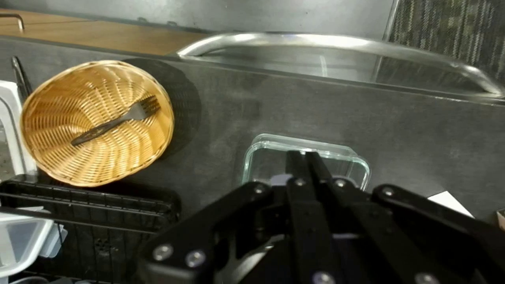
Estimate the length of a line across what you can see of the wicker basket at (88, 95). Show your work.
True size ≈ 16.3 cm
Opposite edges: (73, 67), (121, 178)
Size in the image = √((121 - 73)² + (178 - 67)²) = 121 px
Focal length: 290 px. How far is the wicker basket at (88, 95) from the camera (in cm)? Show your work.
Depth = focal length · true size / size in the image = 290 · 16.3 / 121 = 39.1 cm
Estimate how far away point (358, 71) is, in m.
0.456
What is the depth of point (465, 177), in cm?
45.9
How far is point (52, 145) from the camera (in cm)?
44.4
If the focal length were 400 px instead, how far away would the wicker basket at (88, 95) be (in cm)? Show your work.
Depth = focal length · true size / size in the image = 400 · 16.3 / 121 = 53.9 cm
